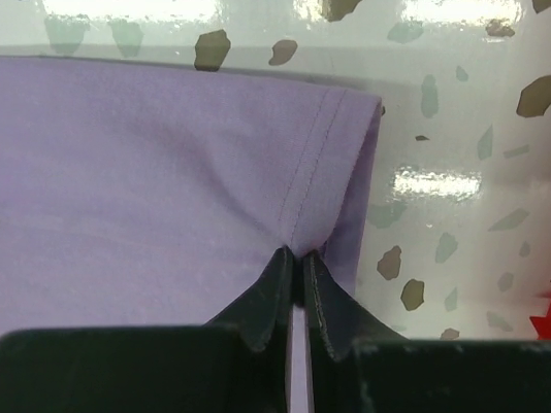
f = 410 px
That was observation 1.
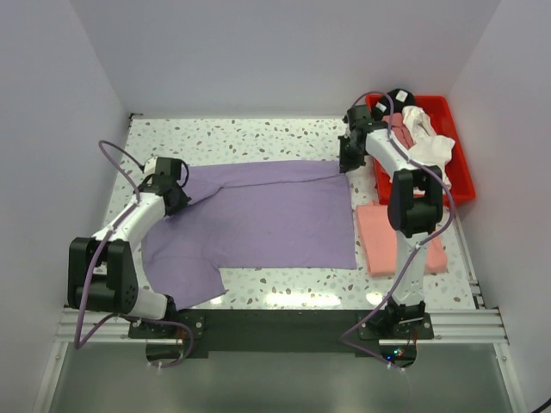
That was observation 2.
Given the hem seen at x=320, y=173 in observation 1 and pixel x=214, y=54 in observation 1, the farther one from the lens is pixel x=214, y=54 in observation 1.
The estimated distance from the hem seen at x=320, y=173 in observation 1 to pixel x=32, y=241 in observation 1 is 138 mm.
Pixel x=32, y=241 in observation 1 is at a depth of 191 mm.
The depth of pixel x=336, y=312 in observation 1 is 83 mm.
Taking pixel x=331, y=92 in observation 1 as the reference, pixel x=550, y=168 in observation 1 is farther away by 30 mm.
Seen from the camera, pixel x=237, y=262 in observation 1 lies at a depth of 168 mm.
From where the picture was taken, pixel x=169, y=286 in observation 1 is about 183 mm away.
